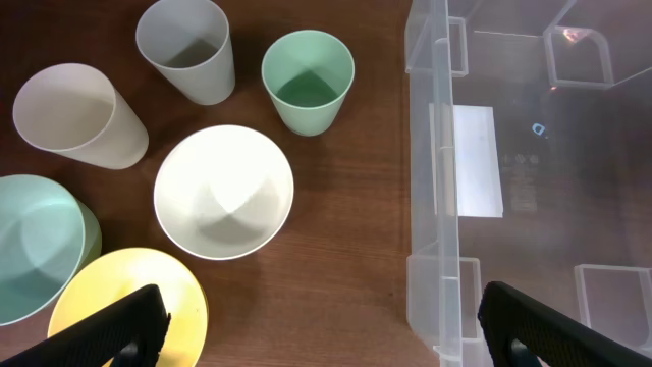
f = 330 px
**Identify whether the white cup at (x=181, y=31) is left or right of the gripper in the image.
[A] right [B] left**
[B]

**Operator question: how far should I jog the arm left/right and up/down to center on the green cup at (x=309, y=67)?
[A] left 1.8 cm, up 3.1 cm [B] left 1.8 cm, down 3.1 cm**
[A]

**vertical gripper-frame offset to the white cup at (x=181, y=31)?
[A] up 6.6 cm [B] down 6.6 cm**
[A]

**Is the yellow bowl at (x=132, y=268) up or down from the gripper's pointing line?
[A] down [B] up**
[A]

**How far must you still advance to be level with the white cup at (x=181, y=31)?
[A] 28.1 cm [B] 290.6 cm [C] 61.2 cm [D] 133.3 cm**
[A]

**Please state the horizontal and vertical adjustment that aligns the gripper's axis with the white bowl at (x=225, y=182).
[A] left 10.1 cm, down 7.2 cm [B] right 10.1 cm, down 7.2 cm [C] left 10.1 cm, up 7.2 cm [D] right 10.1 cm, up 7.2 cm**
[A]

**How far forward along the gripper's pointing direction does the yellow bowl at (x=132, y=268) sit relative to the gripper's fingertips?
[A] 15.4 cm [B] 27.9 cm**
[A]

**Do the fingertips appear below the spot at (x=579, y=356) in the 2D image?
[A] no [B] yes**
[A]

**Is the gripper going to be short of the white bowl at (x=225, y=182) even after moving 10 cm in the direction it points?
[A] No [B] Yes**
[B]

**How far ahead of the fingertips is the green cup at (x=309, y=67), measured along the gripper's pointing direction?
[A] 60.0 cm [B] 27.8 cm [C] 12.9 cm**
[B]

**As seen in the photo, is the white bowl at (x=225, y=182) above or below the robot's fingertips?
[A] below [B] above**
[B]

